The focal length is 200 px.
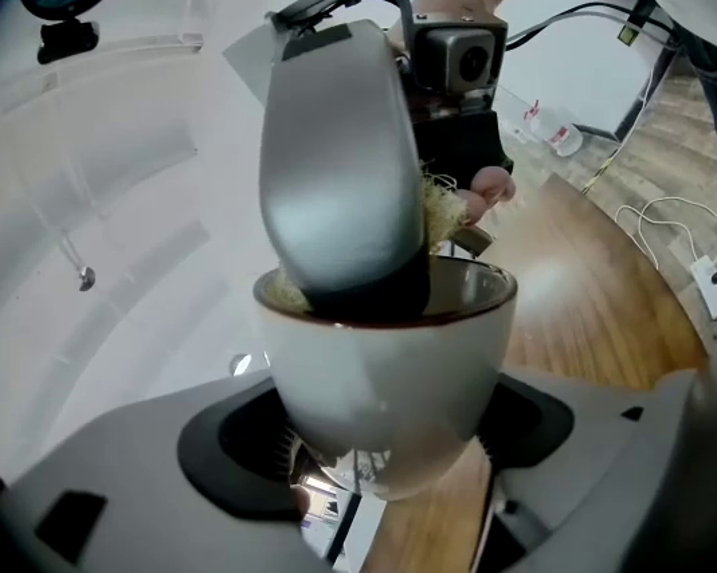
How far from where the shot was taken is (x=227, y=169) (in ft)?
6.578

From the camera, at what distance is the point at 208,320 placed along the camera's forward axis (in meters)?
3.887

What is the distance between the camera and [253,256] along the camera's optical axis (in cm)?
304.8

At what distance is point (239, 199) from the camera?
7.459 feet

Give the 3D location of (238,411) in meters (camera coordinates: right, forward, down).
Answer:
(-0.039, 0.056, 0.040)

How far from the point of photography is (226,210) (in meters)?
2.527

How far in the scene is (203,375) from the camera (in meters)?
4.022

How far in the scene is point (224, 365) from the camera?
465.1cm

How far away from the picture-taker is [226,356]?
465.0 cm

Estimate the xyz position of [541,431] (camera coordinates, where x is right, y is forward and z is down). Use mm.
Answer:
(55, 41, 47)

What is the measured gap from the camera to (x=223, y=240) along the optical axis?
310.9 cm
